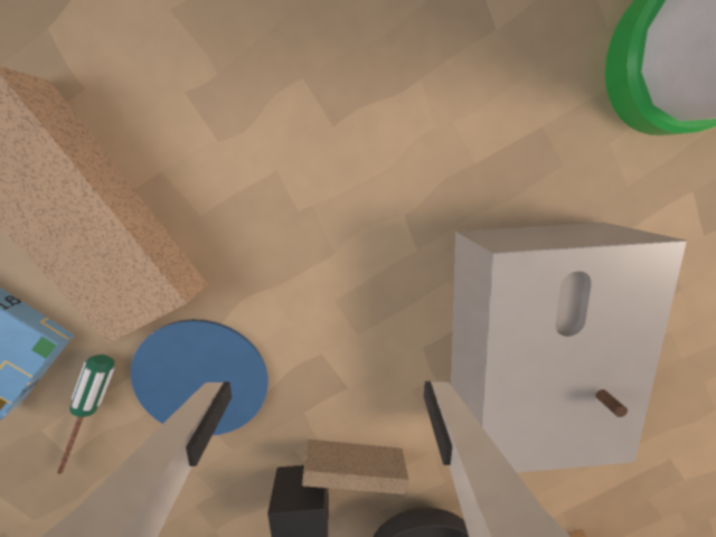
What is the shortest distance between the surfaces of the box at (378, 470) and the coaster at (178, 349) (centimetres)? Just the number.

4.7

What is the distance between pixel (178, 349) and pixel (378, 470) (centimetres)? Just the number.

17.2

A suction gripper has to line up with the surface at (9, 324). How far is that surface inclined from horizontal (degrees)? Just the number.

0

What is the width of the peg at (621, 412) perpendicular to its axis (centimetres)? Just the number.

0.7

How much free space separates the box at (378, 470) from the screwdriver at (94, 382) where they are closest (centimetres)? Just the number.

15.1

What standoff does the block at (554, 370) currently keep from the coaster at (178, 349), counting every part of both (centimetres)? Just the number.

13.9

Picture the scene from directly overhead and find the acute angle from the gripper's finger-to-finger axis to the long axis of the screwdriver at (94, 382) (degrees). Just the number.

62

